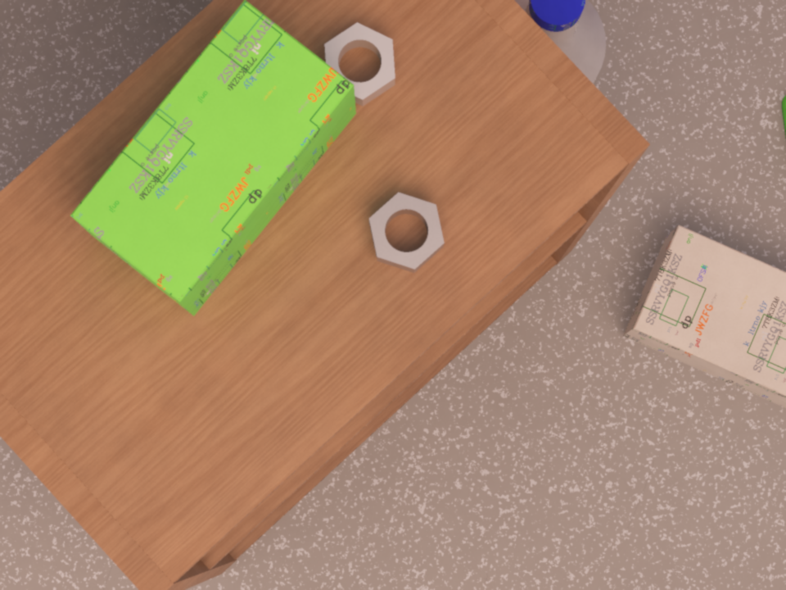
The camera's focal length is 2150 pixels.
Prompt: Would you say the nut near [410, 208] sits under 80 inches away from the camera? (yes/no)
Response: Yes.

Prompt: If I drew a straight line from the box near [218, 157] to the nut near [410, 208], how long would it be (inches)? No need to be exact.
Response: 4 inches.

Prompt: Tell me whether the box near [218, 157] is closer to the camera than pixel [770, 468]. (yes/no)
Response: Yes.

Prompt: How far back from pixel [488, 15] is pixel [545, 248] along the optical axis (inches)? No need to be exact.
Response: 8 inches.

